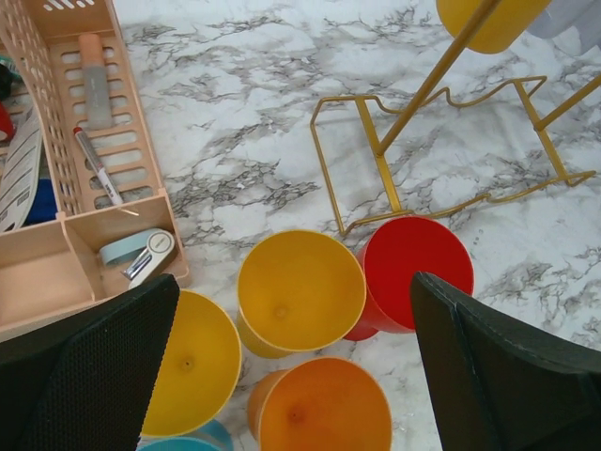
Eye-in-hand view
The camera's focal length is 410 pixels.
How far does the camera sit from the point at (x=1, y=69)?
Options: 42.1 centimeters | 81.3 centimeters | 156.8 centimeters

42.1 centimeters

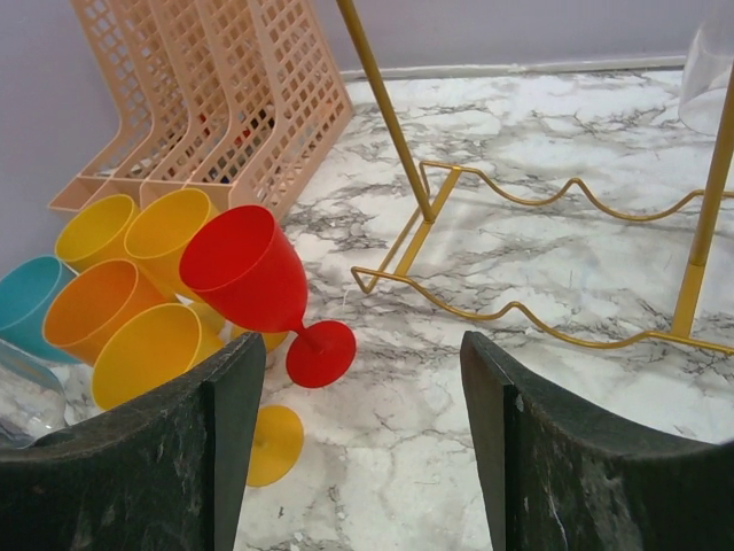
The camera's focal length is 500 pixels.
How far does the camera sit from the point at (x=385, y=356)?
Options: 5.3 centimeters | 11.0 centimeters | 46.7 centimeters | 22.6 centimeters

46.7 centimeters

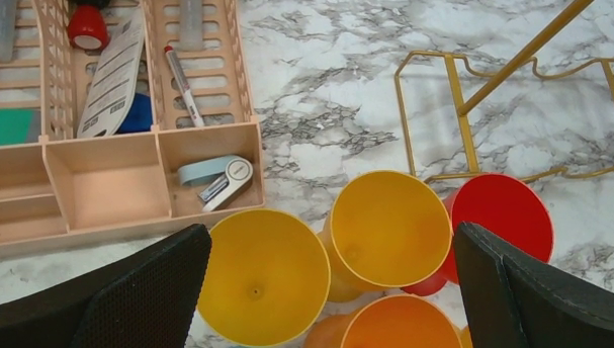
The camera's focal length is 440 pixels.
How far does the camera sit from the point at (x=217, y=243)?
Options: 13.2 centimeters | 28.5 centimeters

28.5 centimeters

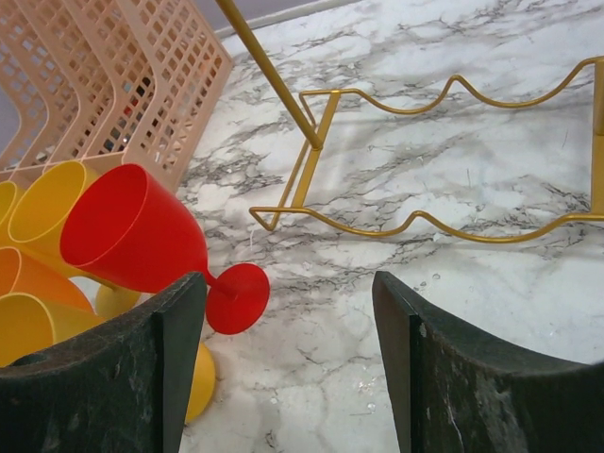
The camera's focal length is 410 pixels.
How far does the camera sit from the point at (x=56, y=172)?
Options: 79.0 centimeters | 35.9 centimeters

35.9 centimeters

